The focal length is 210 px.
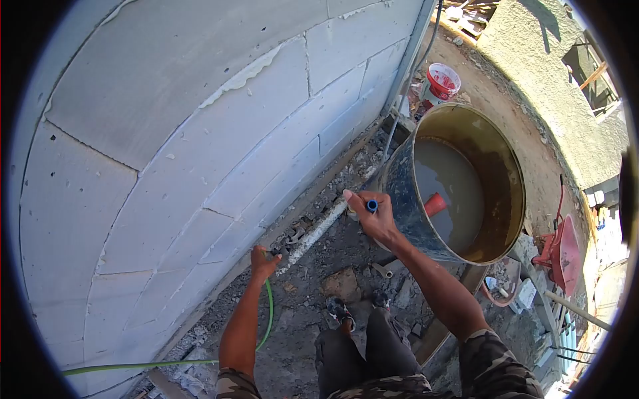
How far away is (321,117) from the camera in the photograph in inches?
23.16

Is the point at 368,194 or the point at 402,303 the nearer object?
the point at 368,194

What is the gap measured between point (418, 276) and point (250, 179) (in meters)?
0.46

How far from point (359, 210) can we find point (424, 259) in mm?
156

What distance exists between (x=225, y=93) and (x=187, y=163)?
0.448 feet

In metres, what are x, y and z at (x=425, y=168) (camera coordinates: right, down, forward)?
(0.488, -0.141, 0.885)

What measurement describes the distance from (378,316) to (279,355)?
849 mm

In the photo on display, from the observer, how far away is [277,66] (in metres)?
0.30

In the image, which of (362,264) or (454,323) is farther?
(362,264)

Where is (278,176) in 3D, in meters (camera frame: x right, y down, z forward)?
(-0.146, -0.070, 0.662)

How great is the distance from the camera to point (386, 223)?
356mm

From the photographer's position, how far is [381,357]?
530 mm

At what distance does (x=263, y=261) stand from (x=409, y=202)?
46.4 centimetres

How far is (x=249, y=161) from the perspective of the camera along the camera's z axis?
0.46 m

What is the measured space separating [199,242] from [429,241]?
689 millimetres

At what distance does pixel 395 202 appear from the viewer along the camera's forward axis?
677 millimetres

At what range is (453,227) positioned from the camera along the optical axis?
2.766 ft

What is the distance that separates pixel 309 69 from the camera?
36.9 centimetres

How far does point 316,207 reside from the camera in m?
1.29

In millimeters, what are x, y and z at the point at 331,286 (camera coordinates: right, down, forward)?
(49, 560, 1202)
